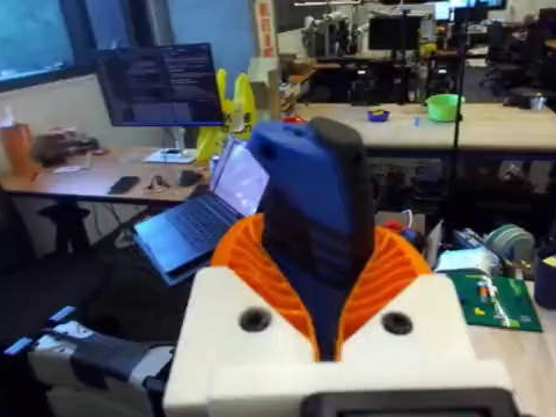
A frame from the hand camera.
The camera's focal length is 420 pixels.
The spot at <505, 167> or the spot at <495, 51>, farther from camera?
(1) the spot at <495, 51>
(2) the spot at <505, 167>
1
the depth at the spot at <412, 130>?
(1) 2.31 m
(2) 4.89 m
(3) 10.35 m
1
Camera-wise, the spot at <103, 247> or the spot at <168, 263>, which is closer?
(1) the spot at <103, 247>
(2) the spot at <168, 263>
2
